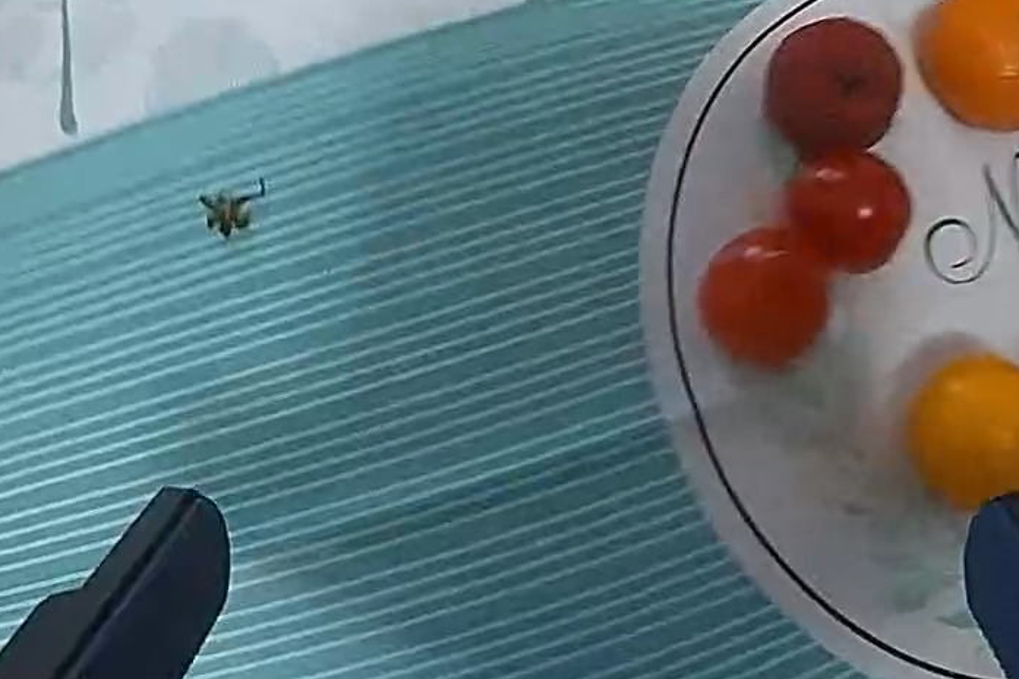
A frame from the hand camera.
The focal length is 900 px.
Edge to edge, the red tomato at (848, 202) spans 2.7 cm.
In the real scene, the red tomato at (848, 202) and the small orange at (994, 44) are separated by 5.7 cm, point to point.
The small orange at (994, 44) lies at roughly 19.5 cm from the camera.
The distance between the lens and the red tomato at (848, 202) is 18.6 cm.
